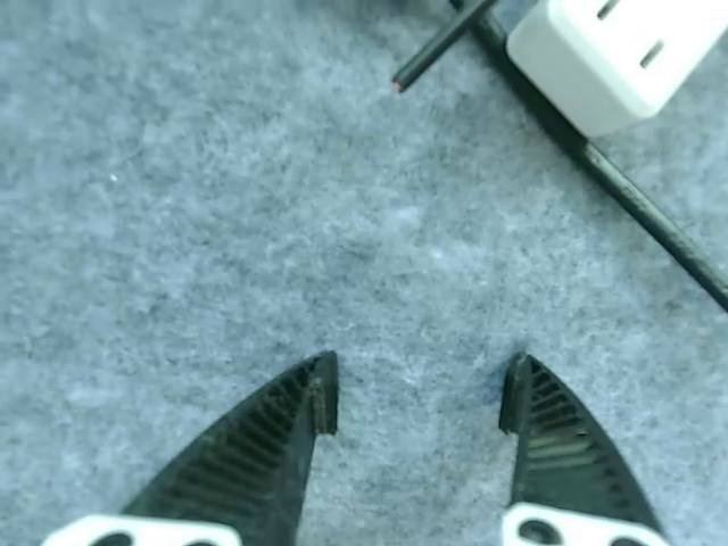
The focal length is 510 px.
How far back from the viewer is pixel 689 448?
14.4 centimetres

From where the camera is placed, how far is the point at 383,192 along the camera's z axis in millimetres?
129

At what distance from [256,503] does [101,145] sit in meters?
0.085

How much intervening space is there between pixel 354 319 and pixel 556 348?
0.055 metres

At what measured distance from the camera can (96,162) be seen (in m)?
0.116

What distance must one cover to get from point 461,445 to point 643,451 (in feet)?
0.165

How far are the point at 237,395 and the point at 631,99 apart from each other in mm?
114

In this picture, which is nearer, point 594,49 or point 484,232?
point 594,49

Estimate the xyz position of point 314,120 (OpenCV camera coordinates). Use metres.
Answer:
(-0.016, -0.038, 0.126)

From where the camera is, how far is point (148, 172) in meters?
0.120

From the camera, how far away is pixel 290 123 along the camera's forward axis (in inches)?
4.95

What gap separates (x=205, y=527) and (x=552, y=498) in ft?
0.178

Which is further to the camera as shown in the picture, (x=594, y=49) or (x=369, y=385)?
(x=369, y=385)

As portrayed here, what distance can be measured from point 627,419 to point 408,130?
0.097 meters

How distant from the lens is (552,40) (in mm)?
106

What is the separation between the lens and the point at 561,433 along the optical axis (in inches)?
3.91

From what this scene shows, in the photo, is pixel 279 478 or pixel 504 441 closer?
pixel 279 478

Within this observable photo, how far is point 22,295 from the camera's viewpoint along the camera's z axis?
0.387 ft

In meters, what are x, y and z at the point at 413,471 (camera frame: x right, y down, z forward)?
(0.009, 0.053, 0.139)

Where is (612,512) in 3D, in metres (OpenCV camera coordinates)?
(0.037, 0.038, 0.081)

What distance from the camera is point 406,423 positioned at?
13.7cm
